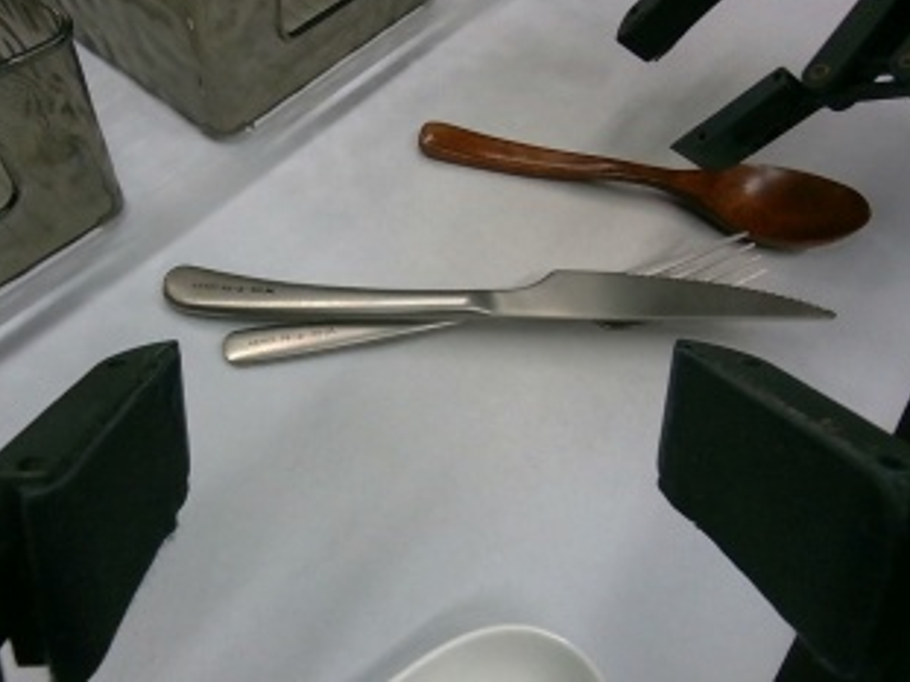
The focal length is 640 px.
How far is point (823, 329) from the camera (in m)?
0.25
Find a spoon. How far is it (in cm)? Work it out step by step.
Location: (794, 209)
Edges: (423, 148), (865, 222)
Size in pixels = √((865 - 423)² + (222 - 148)²) = 448 px
Physical size ≈ 17.8 cm
Distance from the camera = focal length · physical size / size in pixels = 640 · 17.8 / 448 = 25.4 cm
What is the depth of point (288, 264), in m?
0.23
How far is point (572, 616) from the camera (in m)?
0.19
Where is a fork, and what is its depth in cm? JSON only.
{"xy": [724, 264], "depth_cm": 25.6}
